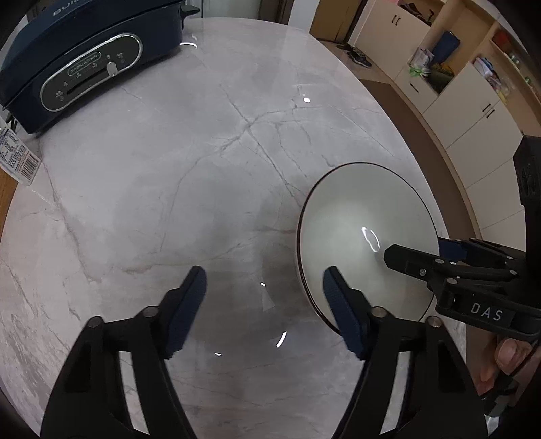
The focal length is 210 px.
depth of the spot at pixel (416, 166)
~8.9 in
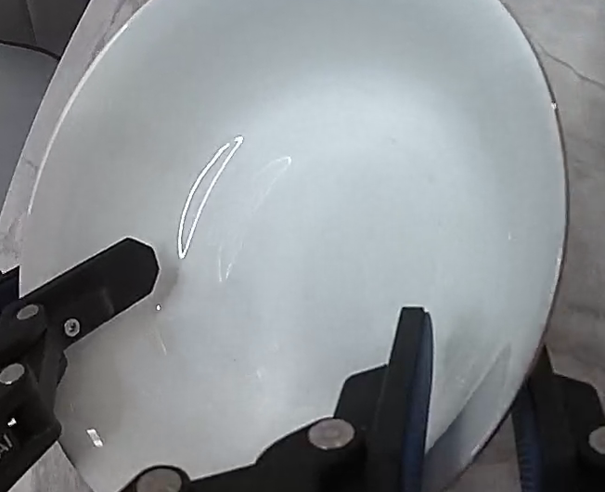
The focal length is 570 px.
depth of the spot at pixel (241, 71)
~7.6 in
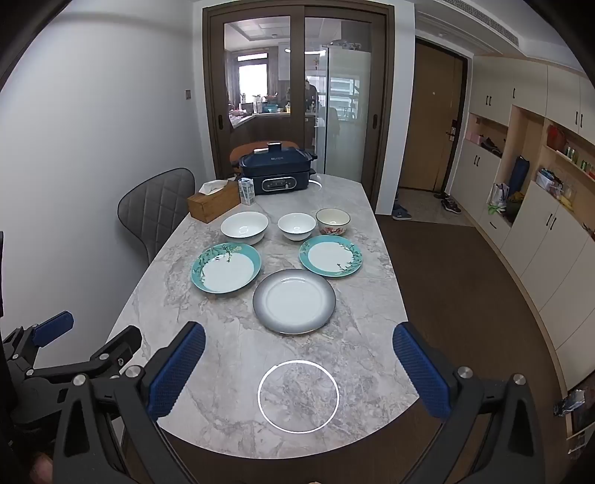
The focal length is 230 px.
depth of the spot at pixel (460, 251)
~78.7 in
